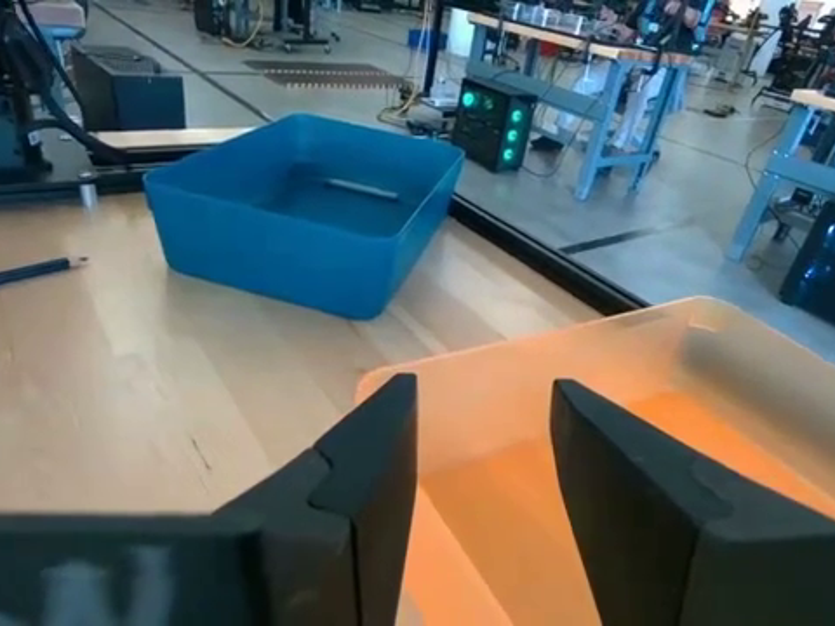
(1) How much space is there between your fingertips and the orange bin seen at (714, 376)? Answer in a sentence.
Solution: The orange bin seen at (714, 376) lies roughly 31 cm from the fingertips.
